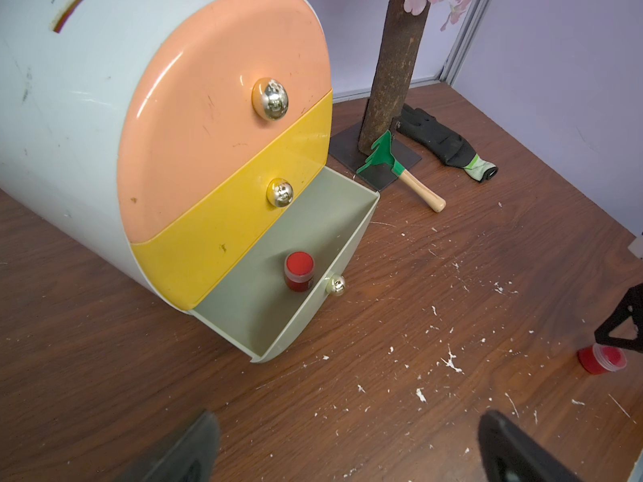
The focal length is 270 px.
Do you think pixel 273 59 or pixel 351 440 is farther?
pixel 351 440

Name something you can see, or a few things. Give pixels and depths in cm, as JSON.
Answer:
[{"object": "grey bottom drawer", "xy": [324, 221], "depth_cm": 33.7}, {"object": "cream drawer cabinet", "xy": [62, 125], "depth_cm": 14.0}]

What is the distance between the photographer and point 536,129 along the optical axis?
632 millimetres

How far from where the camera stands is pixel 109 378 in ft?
0.890

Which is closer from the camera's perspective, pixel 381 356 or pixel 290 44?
pixel 290 44

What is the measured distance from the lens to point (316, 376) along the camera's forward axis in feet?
0.948

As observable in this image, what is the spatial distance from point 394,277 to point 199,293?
10.00 inches

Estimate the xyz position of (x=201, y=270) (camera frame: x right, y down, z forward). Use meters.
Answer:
(-0.085, 0.021, 0.202)

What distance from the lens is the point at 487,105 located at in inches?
27.95

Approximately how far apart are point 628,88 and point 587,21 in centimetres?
14.7

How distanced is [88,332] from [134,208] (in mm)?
236

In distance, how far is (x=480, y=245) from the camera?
1.406 feet

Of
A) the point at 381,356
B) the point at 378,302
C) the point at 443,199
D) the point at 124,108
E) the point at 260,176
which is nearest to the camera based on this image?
the point at 124,108

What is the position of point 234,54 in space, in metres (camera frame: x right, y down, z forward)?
(-0.044, -0.090, 0.152)

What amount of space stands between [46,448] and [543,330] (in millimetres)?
564

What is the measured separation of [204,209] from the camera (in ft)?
0.583

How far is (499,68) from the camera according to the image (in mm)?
667

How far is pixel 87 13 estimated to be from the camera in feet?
0.457
